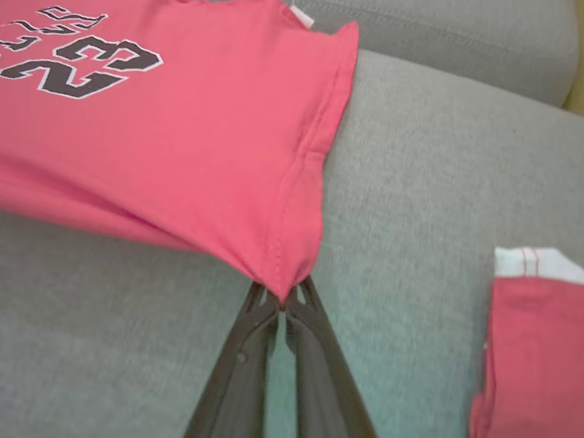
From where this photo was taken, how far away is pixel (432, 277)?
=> About 15.9 cm
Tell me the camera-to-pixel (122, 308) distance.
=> About 13.9 cm
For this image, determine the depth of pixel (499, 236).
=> About 17.6 cm
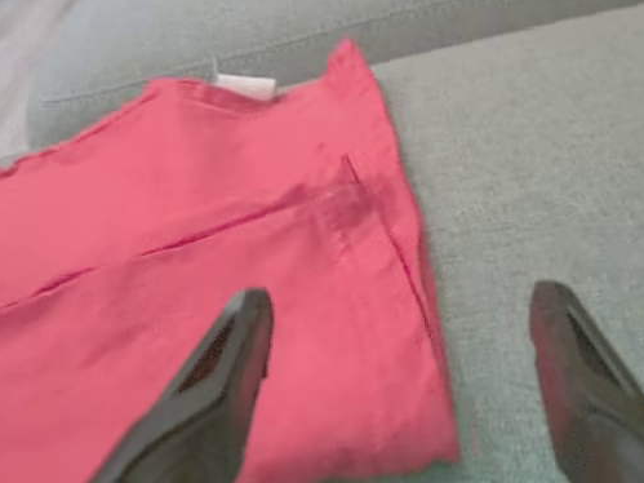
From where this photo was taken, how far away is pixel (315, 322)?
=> About 16.8 cm
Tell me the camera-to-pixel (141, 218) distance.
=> About 23.9 cm
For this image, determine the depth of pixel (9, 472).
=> About 15.9 cm
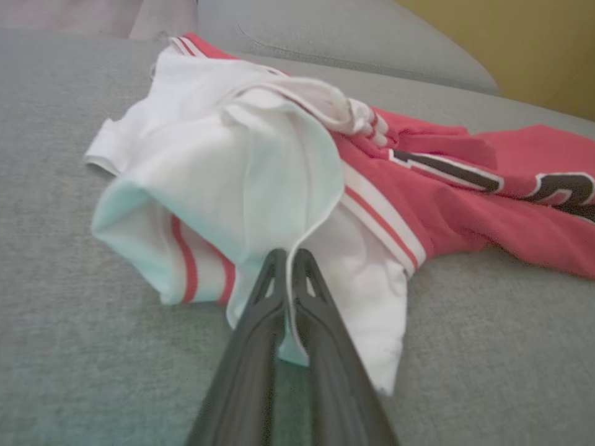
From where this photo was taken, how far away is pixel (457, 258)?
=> About 14.5 cm
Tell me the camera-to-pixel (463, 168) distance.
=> About 14.0 cm
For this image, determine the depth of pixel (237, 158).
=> About 8.9 cm
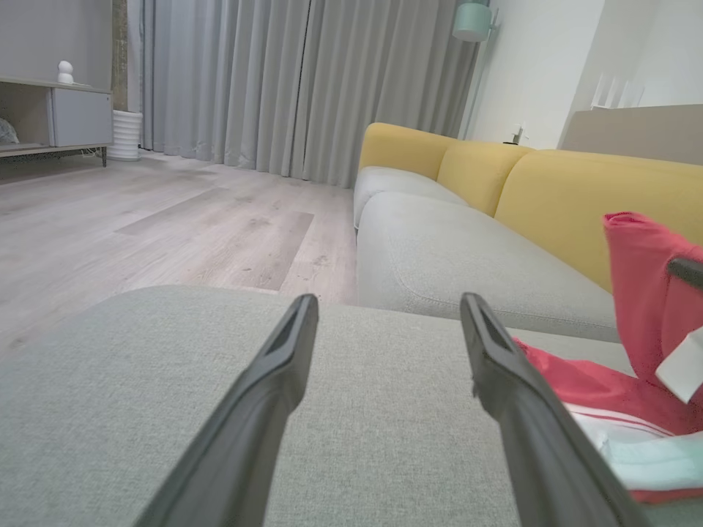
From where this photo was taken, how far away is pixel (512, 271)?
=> About 71.8 cm
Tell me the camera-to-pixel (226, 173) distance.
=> About 318.1 cm
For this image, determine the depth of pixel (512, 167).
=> About 159.6 cm
